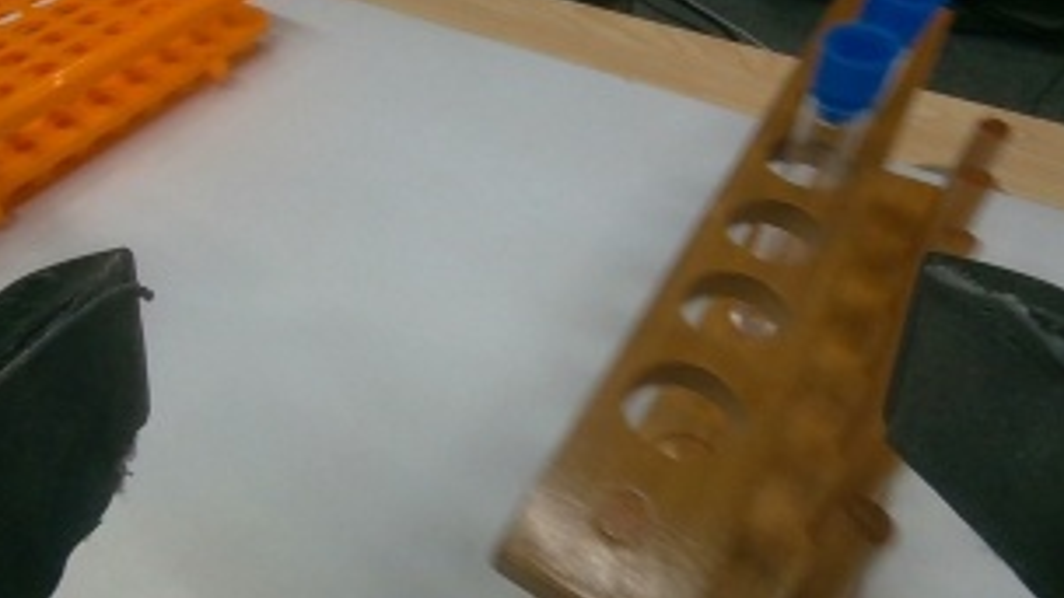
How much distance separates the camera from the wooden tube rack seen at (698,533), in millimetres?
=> 131
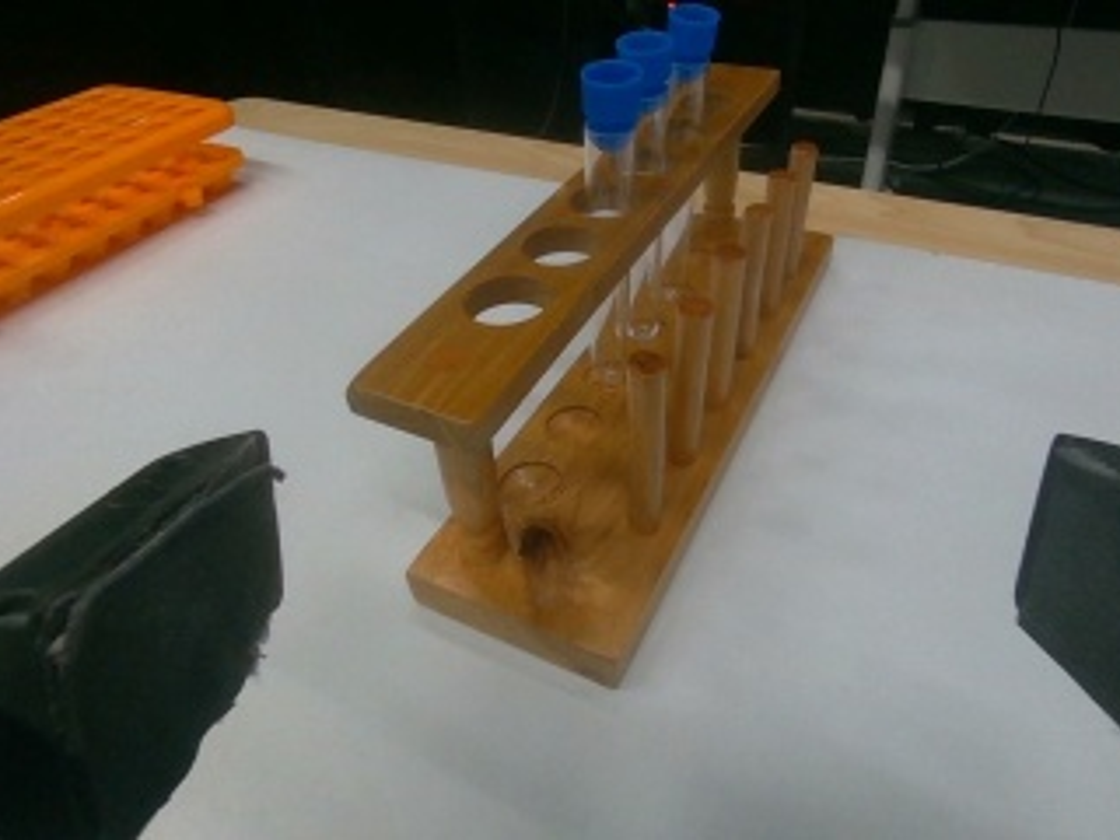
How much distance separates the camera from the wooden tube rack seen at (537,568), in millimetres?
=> 216
